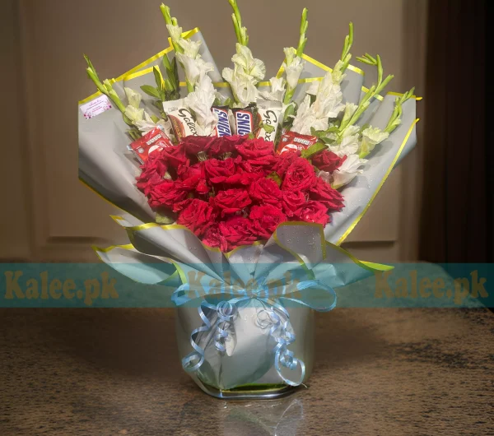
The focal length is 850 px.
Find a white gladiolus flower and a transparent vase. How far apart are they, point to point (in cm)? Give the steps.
White gladiolus flower: pixel (319, 106), depth ~ 135.4 cm
Transparent vase: pixel (246, 347), depth ~ 129.5 cm
Gap across the image ~ 39.3 cm
Depth gap = 135.4 - 129.5 = 5.9 cm
Straight-line distance = sqrt(gap across the image**2 + depth gap**2) = sqrt(39.3**2 + 5.9**2) = 39.7 cm
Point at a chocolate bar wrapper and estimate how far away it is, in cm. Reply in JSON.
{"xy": [150, 144], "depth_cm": 132.4}
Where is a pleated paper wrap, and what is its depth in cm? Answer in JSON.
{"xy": [241, 263], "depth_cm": 126.1}
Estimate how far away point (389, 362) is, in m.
1.499
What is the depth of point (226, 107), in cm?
135.7
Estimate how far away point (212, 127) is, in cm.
134.0
